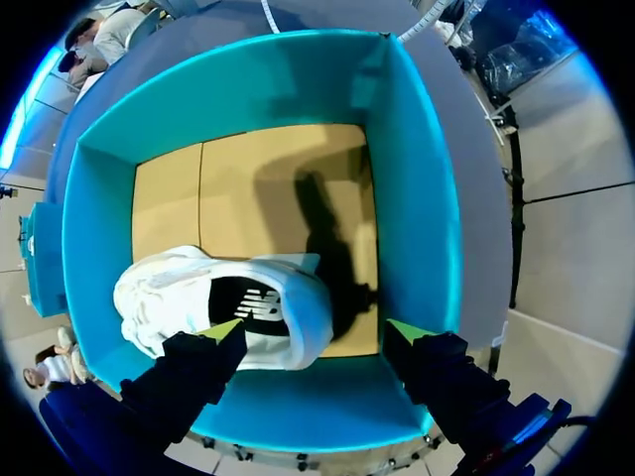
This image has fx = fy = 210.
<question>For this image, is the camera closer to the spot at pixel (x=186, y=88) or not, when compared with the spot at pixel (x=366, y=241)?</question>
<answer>yes</answer>
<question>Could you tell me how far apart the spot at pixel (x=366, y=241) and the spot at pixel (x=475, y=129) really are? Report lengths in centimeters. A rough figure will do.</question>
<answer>27</answer>
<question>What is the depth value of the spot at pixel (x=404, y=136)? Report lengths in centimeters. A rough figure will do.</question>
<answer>12</answer>
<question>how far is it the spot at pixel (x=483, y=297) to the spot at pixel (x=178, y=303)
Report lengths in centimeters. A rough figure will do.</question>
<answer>36</answer>
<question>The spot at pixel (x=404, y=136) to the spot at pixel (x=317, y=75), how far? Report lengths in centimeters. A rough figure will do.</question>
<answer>10</answer>
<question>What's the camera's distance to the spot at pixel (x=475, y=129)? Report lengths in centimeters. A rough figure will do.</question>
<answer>22</answer>
